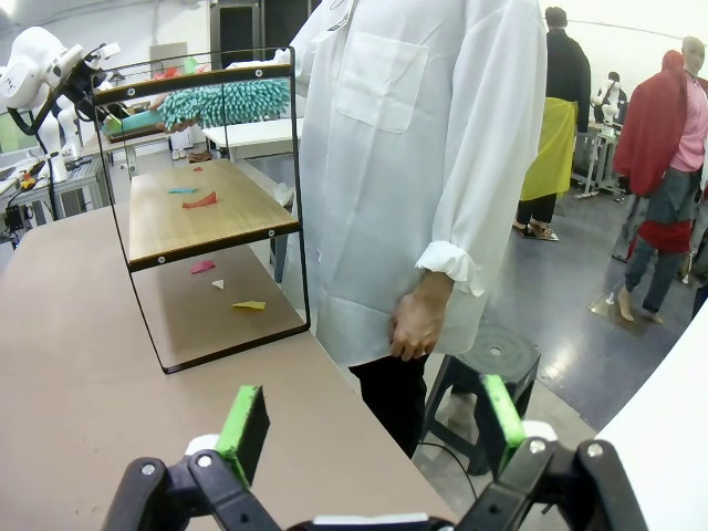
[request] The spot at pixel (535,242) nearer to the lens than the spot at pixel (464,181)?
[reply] Nope.
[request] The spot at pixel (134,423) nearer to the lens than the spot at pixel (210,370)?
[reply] Yep.
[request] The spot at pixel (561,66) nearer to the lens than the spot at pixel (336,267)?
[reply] Nope.
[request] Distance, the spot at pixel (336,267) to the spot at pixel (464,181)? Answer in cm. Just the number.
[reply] 25.8
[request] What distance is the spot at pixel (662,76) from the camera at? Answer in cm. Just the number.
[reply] 132.2
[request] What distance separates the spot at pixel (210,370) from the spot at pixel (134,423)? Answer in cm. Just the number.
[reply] 12.2
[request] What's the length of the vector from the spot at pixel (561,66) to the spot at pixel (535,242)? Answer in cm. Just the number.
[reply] 128.9
